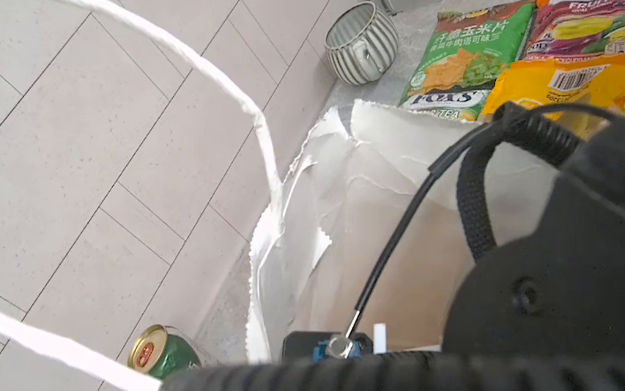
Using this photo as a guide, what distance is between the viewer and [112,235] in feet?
1.896

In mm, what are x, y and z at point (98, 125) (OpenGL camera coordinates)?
(-257, 76, -565)

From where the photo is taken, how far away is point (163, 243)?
62.8 cm

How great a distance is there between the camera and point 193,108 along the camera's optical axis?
26.05 inches

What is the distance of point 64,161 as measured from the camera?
53.7 centimetres

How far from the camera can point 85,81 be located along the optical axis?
0.554m

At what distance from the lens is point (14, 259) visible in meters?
0.497

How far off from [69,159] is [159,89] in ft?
0.474

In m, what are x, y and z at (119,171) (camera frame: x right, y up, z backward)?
(-0.240, 0.026, -0.584)

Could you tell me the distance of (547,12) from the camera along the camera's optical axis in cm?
61.5

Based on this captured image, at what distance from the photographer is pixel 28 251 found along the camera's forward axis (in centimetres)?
50.8

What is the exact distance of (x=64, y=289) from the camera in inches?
21.07

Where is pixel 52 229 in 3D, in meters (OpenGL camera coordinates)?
(-0.297, -0.037, -0.526)
